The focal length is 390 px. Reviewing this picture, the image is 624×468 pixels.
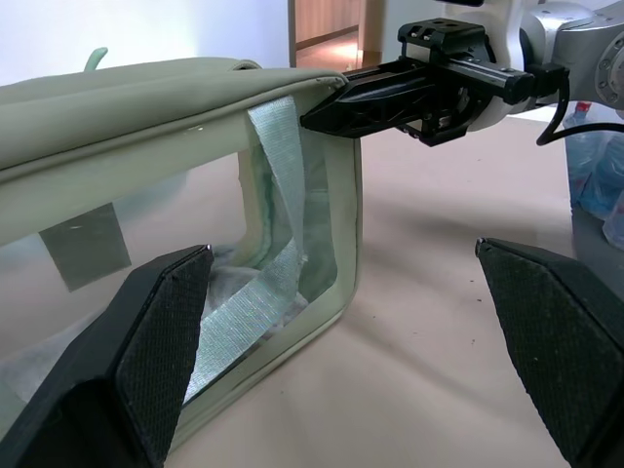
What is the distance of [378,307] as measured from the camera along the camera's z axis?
10.54 inches

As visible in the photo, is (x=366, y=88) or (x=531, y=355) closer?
(x=531, y=355)

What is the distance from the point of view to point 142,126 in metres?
0.123

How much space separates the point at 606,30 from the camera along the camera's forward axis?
0.693 ft

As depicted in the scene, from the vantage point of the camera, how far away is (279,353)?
0.222 metres

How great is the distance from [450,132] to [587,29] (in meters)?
0.093

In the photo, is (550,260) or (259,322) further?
(259,322)

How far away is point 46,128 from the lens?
0.103 meters

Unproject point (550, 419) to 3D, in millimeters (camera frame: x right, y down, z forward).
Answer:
(45, 35, 72)

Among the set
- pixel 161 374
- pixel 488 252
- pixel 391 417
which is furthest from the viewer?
pixel 391 417

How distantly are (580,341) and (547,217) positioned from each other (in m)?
0.347

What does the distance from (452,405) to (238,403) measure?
0.380 ft

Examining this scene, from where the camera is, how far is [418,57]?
0.208 m

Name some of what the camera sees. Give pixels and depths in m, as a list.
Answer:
- woven green strap (291,185): 0.173 m

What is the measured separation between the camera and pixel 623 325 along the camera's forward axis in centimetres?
6.1

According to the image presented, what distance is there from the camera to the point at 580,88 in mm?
232

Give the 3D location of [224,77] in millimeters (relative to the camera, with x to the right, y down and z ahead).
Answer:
(-32, -58, 142)
